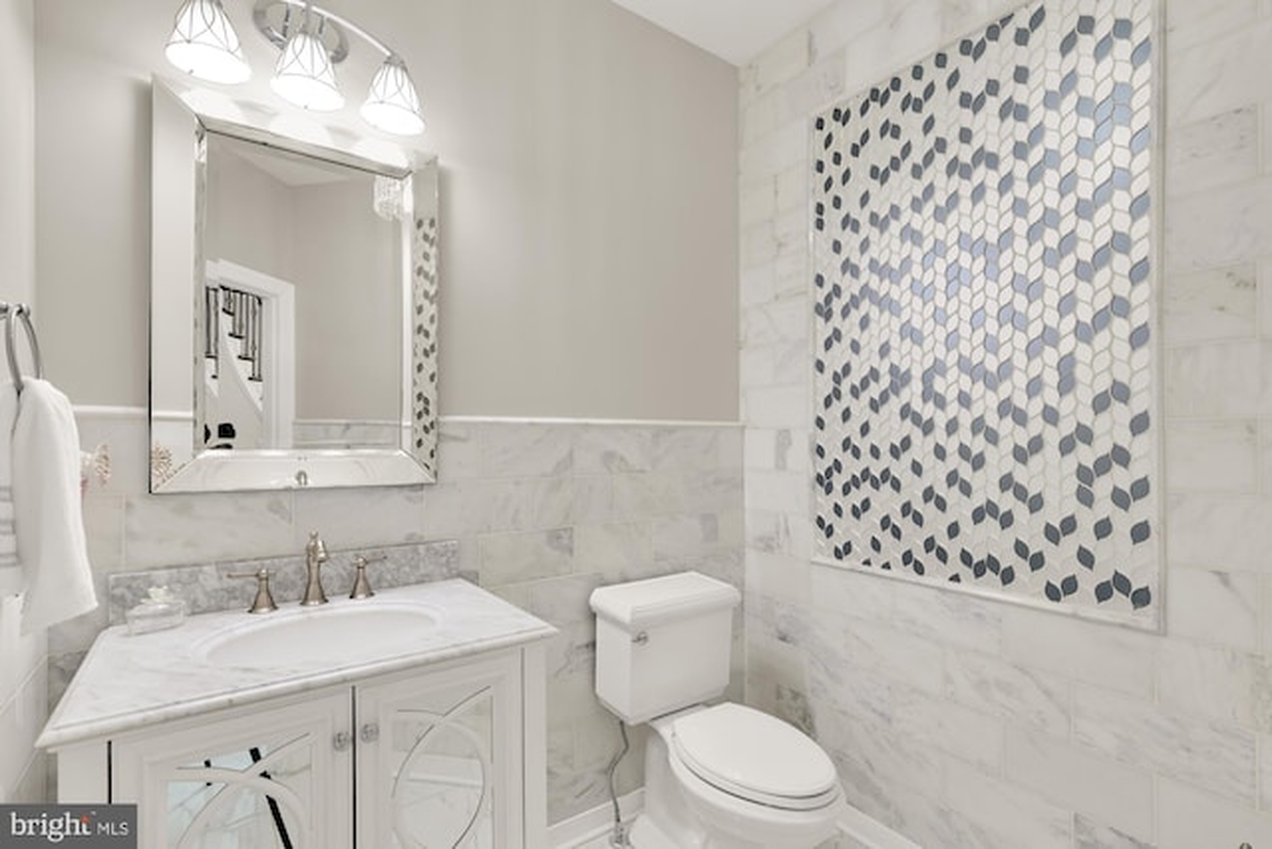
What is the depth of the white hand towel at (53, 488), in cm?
90.7
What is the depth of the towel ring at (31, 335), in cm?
88.0
